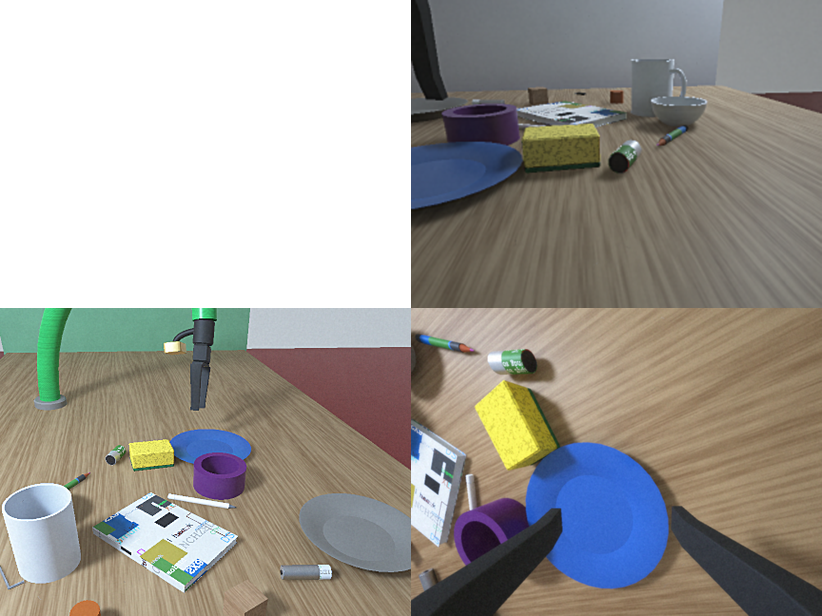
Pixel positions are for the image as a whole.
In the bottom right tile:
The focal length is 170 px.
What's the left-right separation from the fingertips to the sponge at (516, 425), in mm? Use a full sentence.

The lateral shift required before the jaws line up with the sponge at (516, 425) is 113 millimetres to the left.

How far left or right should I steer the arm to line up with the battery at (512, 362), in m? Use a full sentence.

To line the gripper up with the battery at (512, 362), it needs to move 0.121 metres to the left.

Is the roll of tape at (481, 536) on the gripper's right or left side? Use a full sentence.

With respect to the fingers, the roll of tape at (481, 536) is located on the left.

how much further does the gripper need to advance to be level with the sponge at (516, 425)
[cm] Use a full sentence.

For the fingertips to be even with the sponge at (516, 425), the arm must advance 7.4 centimetres.

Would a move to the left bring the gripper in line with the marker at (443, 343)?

yep

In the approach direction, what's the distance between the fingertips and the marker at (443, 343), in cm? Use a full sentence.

The gripper's remaining advance to be level with the marker at (443, 343) is 14.3 centimetres.

